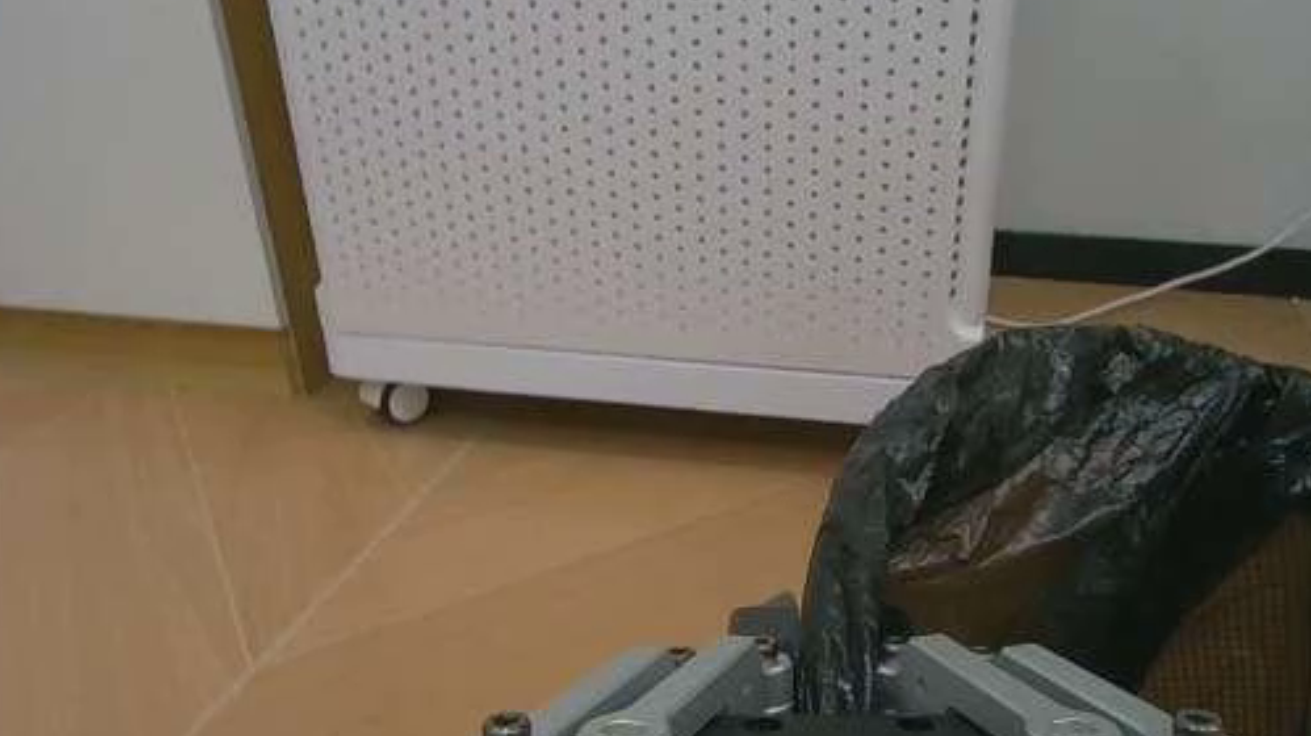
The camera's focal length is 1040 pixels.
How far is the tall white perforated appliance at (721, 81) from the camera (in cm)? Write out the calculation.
Actual size ~ 54.8 cm
Opposite edges: (287, 81), (1004, 81)
Size in the image = 1004 - 287 = 717 px
Distance = focal length * actual size / size in the image = 1040 * 54.8 / 717 = 79.5 cm
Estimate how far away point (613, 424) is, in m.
0.96
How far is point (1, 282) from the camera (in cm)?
99.8
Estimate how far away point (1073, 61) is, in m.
1.19
